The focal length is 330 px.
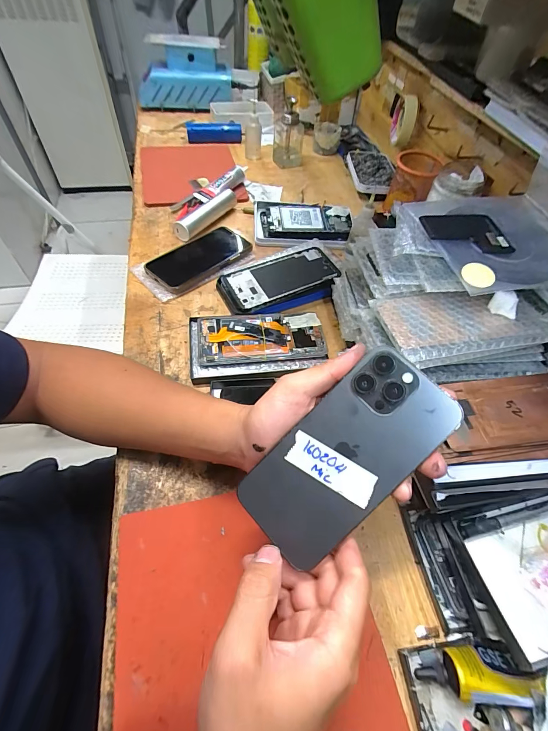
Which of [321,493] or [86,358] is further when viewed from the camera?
[86,358]

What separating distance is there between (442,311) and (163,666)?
0.389 metres

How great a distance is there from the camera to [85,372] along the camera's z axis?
1.064 ft

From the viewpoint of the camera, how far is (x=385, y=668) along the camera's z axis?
25.8 centimetres

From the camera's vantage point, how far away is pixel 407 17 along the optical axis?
47.7 cm

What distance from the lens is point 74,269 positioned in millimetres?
891

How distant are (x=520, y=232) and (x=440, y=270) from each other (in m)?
0.107

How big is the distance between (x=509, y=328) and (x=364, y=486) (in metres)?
0.227

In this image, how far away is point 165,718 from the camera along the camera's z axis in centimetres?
23.1

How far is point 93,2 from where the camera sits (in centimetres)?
173.1

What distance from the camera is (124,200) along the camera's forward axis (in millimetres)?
1607

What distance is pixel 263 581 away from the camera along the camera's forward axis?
0.629 feet

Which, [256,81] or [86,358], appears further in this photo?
[256,81]

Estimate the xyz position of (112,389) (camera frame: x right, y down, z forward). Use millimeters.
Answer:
(-152, 22, 309)

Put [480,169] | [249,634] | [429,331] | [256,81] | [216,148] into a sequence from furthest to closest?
1. [256,81]
2. [216,148]
3. [480,169]
4. [429,331]
5. [249,634]

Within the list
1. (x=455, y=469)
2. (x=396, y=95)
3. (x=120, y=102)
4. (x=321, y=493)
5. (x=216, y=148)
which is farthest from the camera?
(x=120, y=102)

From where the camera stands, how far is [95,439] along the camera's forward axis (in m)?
0.326

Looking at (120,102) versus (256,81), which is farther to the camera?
(120,102)

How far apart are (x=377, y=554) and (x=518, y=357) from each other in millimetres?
241

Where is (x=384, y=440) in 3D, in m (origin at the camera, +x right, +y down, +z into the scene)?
(0.077, 0.052, 0.229)

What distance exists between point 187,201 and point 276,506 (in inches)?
22.38

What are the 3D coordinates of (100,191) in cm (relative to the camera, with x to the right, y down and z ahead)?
(-86.6, -86.9, 163.8)

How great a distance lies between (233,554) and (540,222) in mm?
472
